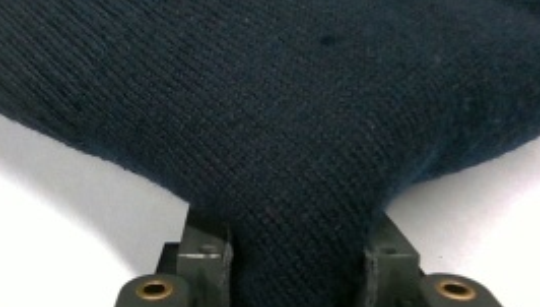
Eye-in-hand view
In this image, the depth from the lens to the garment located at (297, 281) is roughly 7.7 centimeters.
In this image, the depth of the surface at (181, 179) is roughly 8.9 centimeters.
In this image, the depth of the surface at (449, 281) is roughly 7.1 centimeters.
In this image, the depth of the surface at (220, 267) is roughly 7.2 centimeters.
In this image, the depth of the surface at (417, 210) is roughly 13.6 centimeters.
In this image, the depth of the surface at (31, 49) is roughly 9.5 centimeters.
